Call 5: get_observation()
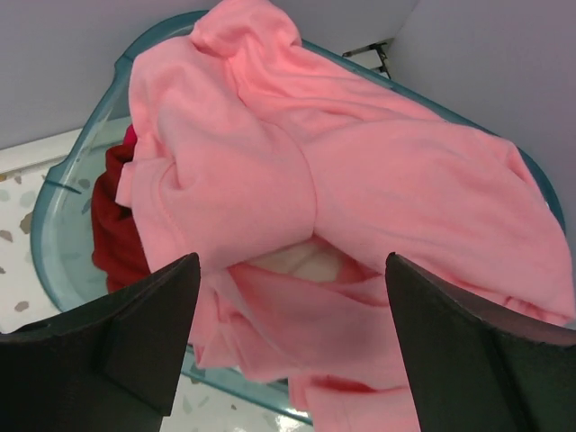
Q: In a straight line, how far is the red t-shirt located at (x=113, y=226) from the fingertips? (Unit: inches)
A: roughly 5.6 inches
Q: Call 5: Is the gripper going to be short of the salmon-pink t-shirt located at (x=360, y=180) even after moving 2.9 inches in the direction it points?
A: nope
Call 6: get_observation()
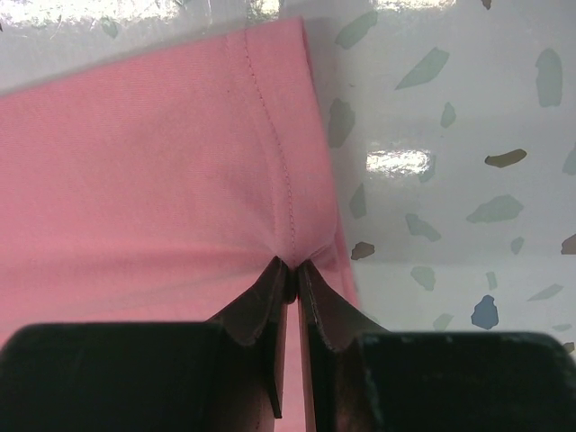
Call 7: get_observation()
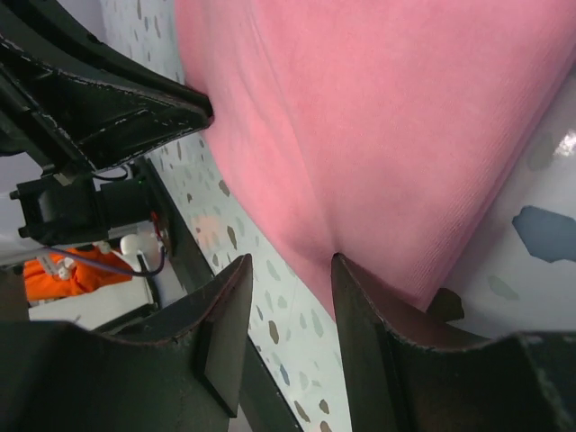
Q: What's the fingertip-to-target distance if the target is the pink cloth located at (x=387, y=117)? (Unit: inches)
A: roughly 2.8 inches
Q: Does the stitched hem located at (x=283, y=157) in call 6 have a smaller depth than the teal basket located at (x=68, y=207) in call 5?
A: yep
